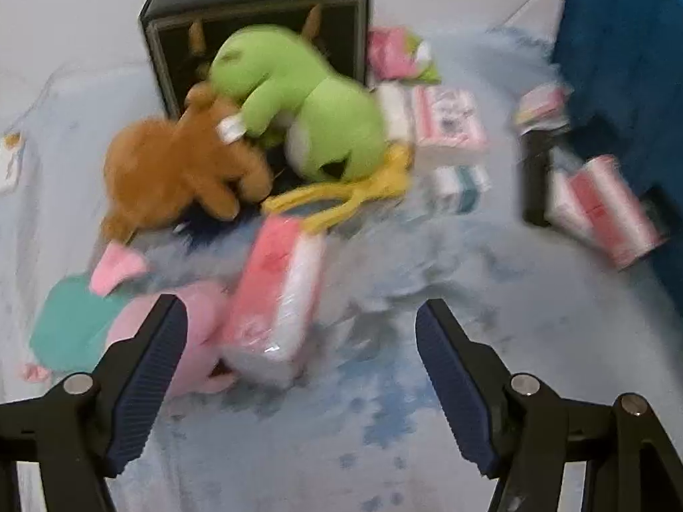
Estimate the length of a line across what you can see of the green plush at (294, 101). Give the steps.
True size: about 19.1 cm
Edges: (223, 44), (377, 168)
Size in the image = sqrt((377 - 223)^2 + (168 - 44)^2) = 198 px
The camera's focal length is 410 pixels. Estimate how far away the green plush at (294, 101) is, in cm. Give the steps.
Distance = focal length * true size / size in the image = 410 * 19.1 / 198 = 39.6 cm
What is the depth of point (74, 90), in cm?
65.4
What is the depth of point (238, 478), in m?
0.258
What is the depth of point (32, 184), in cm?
49.1
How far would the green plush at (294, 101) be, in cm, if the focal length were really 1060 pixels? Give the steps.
Distance = focal length * true size / size in the image = 1060 * 19.1 / 198 = 102.3 cm
